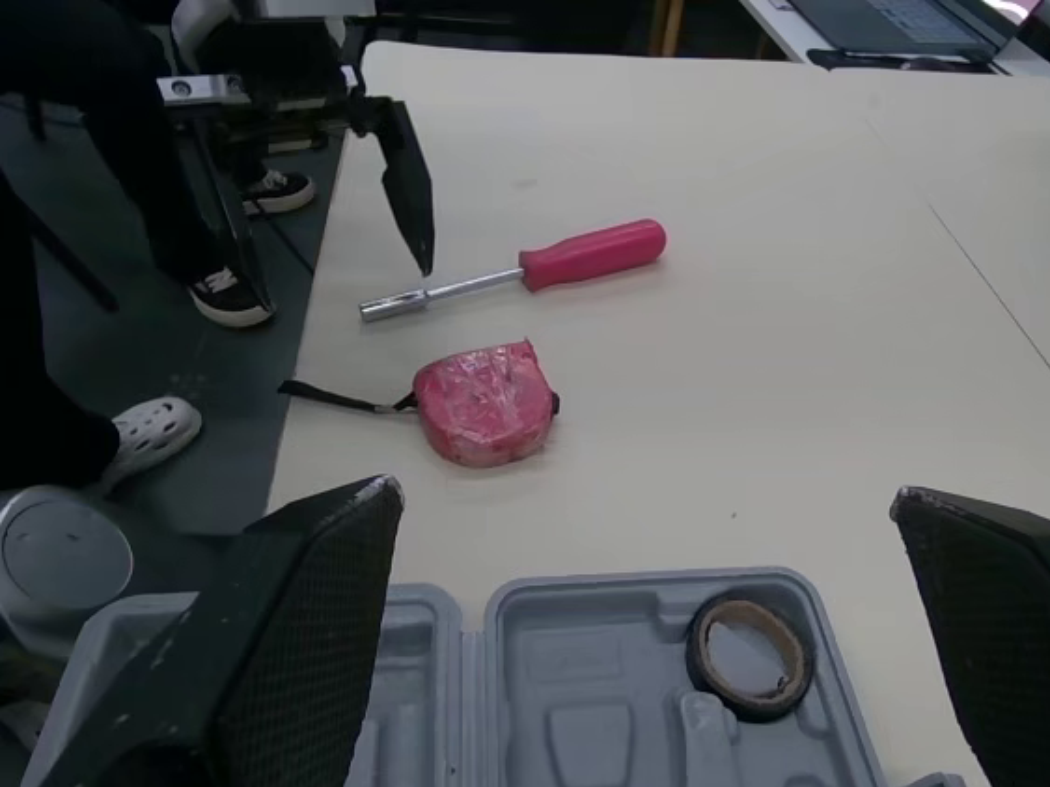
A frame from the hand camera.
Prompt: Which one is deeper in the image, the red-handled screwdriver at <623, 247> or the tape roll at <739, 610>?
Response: The red-handled screwdriver is deeper.

